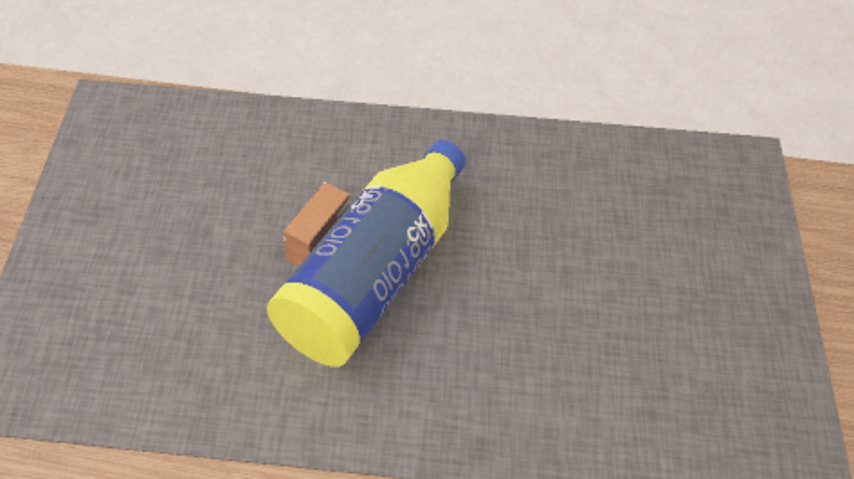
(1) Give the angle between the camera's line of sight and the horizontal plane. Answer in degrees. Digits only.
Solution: 52
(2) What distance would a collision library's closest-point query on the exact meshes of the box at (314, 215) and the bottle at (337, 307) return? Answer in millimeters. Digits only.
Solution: 7
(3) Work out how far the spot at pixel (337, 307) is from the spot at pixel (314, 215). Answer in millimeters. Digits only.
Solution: 100
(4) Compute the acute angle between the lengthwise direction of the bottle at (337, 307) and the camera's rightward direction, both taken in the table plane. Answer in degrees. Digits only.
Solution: 60
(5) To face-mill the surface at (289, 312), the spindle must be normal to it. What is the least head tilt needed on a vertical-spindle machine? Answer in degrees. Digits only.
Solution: 90
